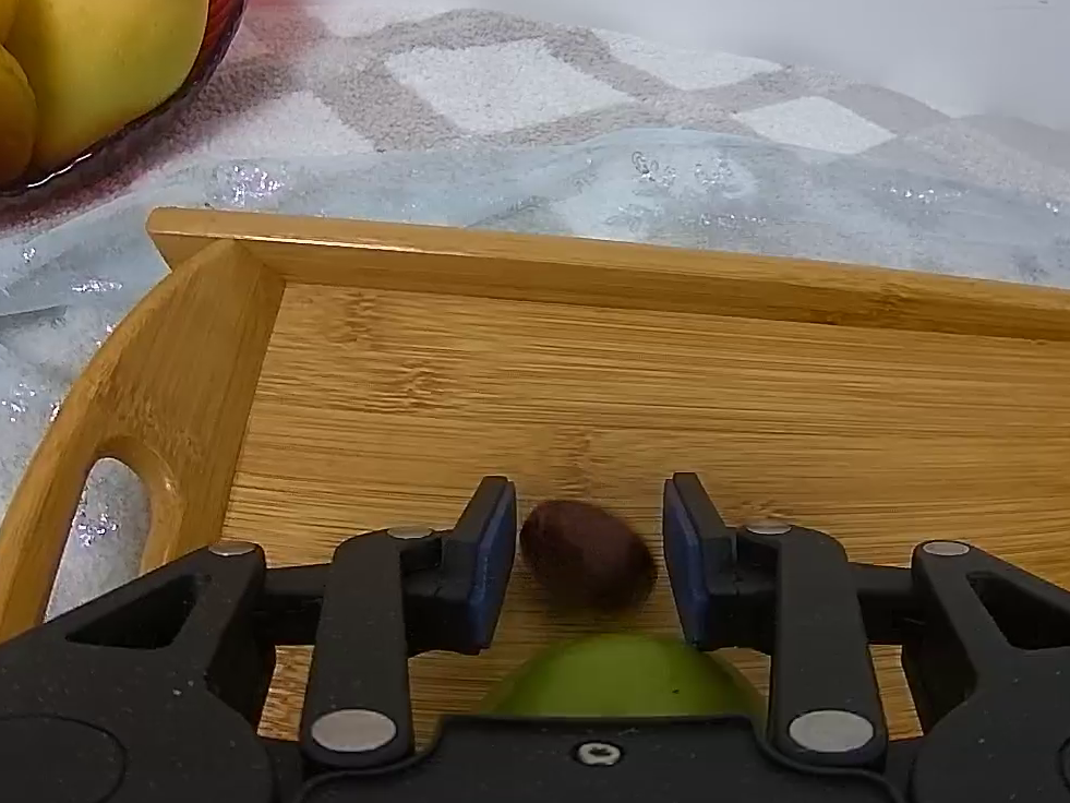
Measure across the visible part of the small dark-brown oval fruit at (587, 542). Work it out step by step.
Physical span ~ 2.4 cm
Edges: (586, 500), (589, 614)
Span in the image = sqrt((589 - 586)**2 + (614 - 500)**2) = 114 px
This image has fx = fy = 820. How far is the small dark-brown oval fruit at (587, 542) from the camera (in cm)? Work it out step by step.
Distance from the camera = focal length * physical span / span in the image = 820 * 2.4 / 114 = 17.3 cm
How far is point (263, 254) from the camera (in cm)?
22.0
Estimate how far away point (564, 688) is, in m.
0.108
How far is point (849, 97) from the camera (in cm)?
44.8
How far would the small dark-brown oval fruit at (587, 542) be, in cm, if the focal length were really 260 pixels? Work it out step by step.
Distance from the camera = focal length * physical span / span in the image = 260 * 2.4 / 114 = 5.5 cm
